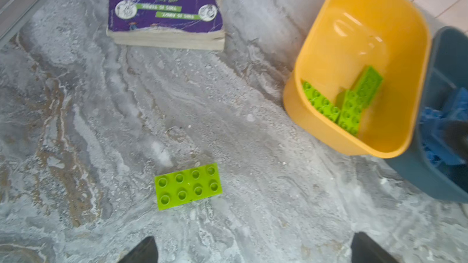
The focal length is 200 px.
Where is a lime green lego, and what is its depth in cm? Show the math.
Pixel: (184, 186)
Endpoints: (156, 193), (219, 179)
Apparent size = sqrt((219 - 156)**2 + (193 - 179)**2) = 65 px
Real size ~ 6.3 cm
Distance = focal length * real size / apparent size = 200 * 6.3 / 65 = 19.4 cm
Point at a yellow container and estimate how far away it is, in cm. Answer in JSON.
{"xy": [370, 28], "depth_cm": 34.0}
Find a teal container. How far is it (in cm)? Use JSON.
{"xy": [460, 65], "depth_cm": 34.6}
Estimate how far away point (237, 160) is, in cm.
24.2
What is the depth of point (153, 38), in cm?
23.4
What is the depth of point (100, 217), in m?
0.195
